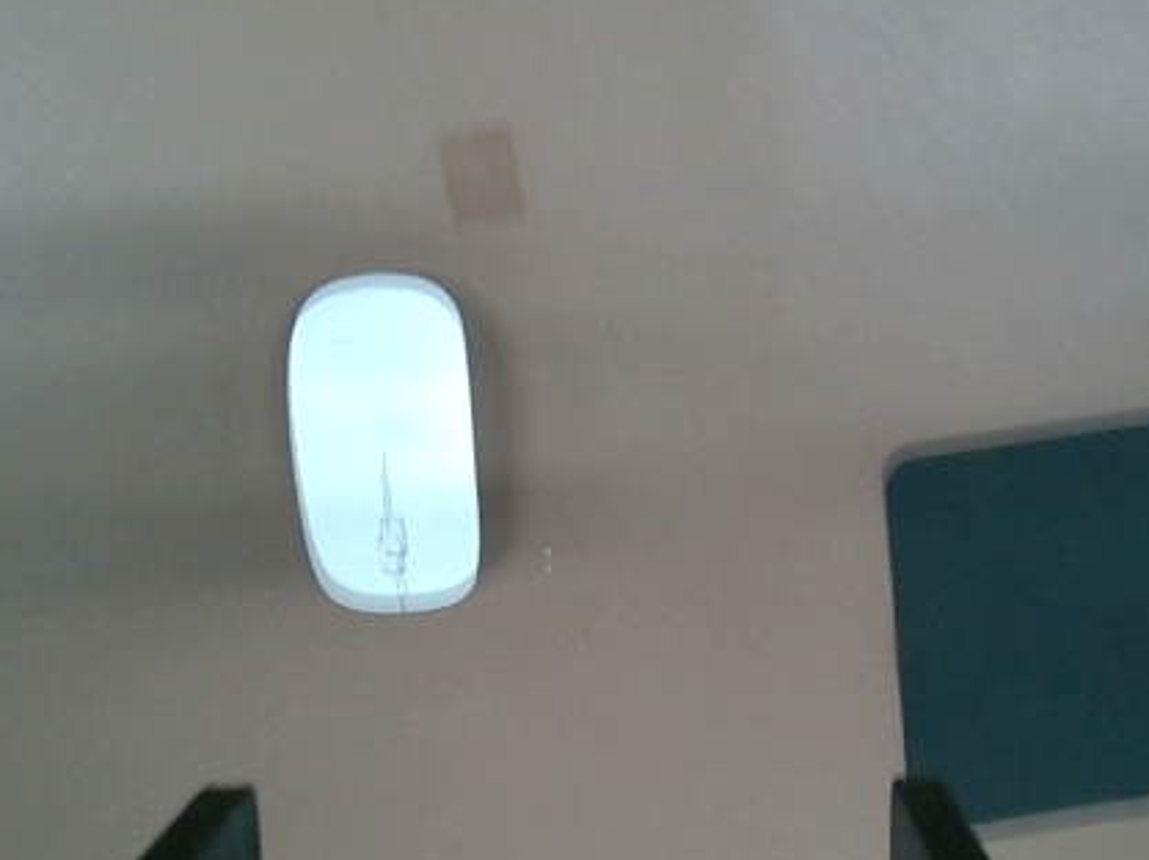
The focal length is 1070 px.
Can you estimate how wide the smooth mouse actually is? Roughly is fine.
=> Approx. 6 centimeters.
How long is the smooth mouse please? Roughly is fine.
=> Approx. 12 centimeters.
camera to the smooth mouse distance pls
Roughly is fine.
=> Approx. 36 centimeters.
